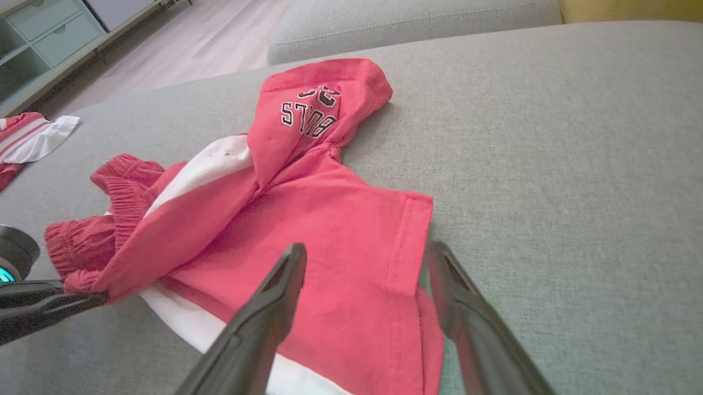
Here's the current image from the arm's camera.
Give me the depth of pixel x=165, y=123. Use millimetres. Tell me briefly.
Somewhere near 383 millimeters.
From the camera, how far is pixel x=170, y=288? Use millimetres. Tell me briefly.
Roughly 202 millimeters.
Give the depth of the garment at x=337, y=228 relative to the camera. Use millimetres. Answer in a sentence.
Its depth is about 195 millimeters.
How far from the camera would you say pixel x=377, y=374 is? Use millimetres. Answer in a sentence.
It's roughly 144 millimeters from the lens.
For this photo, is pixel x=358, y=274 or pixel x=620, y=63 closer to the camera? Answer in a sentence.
Pixel x=358, y=274 is the nearer one.
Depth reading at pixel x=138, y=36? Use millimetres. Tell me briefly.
Estimated at 2509 millimeters.
